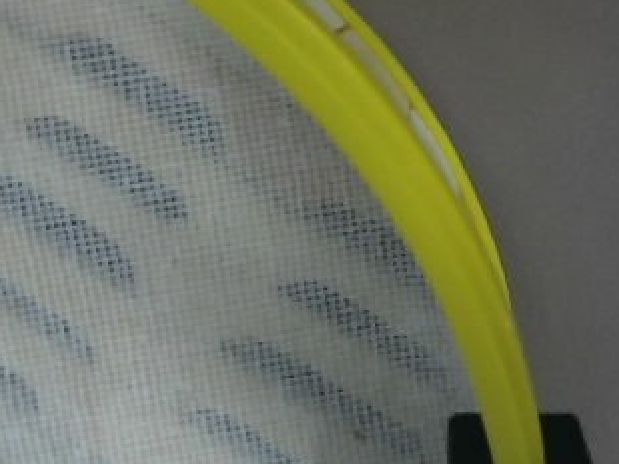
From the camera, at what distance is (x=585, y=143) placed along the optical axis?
180mm

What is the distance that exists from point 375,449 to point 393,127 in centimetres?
7.0

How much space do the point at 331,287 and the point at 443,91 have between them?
1.96 inches

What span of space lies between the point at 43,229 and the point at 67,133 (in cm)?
1.7

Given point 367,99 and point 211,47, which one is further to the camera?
point 211,47

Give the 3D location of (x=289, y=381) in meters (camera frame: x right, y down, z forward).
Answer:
(-0.003, 0.025, 0.162)

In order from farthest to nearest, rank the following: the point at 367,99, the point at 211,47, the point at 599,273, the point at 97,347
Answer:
1. the point at 599,273
2. the point at 97,347
3. the point at 211,47
4. the point at 367,99

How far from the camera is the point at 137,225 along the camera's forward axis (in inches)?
6.25

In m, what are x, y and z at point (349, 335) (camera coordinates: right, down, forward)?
(0.007, 0.017, 0.157)

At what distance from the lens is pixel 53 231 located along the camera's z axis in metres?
0.161

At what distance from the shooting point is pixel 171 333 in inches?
6.47

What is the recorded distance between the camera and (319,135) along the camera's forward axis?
0.147 m

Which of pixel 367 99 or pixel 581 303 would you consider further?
pixel 581 303

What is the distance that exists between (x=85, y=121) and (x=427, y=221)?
65 millimetres

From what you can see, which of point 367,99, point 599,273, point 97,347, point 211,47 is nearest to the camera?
point 367,99

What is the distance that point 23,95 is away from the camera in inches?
6.03

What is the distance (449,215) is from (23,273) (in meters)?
0.081

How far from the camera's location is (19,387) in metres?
0.171

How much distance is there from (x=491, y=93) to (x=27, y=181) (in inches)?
3.38

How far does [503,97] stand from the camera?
179 mm

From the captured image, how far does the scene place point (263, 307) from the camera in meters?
0.159

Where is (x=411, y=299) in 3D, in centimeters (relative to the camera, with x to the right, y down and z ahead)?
(1.6, 1.1, 15.1)

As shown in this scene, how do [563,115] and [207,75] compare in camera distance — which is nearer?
[207,75]
